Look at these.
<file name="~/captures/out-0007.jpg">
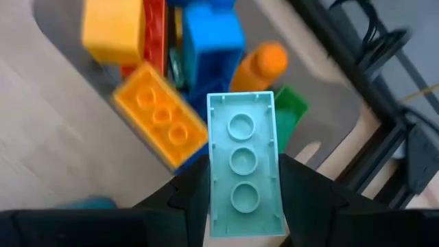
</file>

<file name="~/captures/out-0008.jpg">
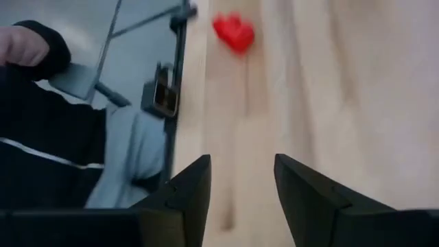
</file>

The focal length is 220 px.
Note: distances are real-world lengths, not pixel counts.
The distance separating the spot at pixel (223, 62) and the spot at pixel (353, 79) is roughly 17.5 centimeters.
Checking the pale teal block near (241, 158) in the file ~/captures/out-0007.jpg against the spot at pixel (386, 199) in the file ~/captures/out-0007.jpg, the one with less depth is the pale teal block near (241, 158) in the file ~/captures/out-0007.jpg.
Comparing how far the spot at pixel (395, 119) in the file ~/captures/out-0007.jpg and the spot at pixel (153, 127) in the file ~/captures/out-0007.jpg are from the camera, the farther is the spot at pixel (395, 119) in the file ~/captures/out-0007.jpg.
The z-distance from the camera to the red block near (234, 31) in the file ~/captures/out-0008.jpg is 30.8 centimeters.
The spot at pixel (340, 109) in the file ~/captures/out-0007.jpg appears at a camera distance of 25.4 centimeters.
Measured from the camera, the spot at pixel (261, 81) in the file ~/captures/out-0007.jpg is 18.8 centimeters away.
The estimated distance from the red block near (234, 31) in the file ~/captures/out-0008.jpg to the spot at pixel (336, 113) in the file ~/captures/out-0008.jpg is 17.2 centimeters.
